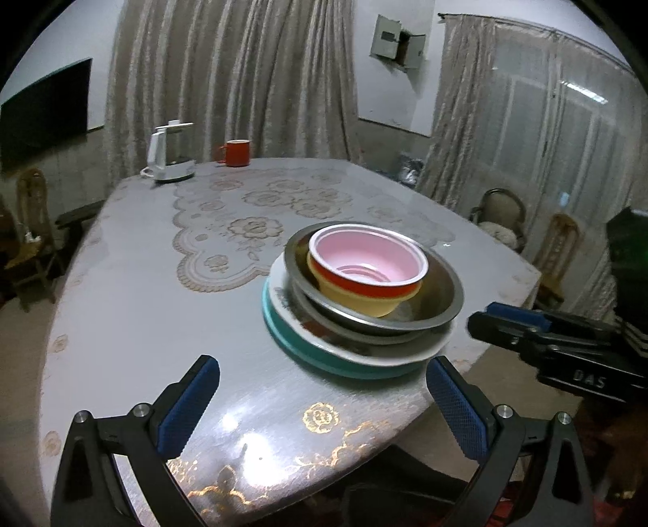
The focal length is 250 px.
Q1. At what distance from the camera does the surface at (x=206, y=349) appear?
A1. 8.1 inches

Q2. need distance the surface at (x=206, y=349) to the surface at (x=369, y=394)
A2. 5.9 inches

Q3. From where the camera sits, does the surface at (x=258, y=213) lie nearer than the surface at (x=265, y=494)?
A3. Nope

